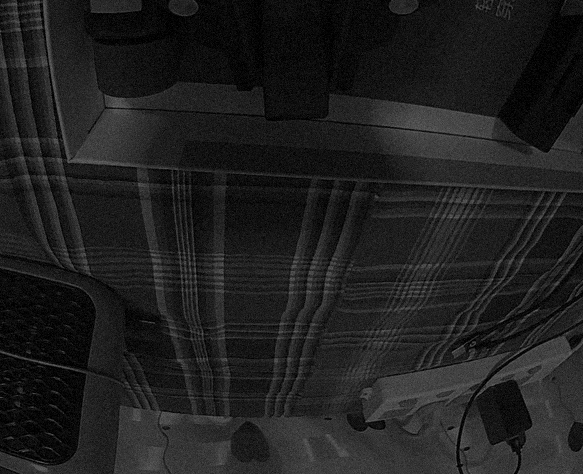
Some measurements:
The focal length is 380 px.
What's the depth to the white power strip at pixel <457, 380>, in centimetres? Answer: That's 33.8 cm.
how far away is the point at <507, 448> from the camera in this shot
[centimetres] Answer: Somewhere near 38.3 cm.
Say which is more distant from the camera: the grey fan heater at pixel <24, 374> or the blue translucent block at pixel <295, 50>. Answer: It's the grey fan heater.
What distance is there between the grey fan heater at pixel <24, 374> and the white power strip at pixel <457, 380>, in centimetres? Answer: The distance is about 35.5 cm.
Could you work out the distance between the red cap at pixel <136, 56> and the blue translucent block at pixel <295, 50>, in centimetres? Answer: Looks like 4.7 cm.
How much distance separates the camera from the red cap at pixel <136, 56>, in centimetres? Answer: Maybe 8.8 cm.
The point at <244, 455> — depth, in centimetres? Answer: 36.9 cm.
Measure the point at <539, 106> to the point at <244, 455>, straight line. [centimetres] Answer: About 40.8 cm.
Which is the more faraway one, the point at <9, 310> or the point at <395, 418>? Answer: the point at <395, 418>
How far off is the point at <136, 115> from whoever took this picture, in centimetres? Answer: 12.3 cm, roughly.
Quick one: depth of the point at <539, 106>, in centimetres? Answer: I'd say 12.2 cm.
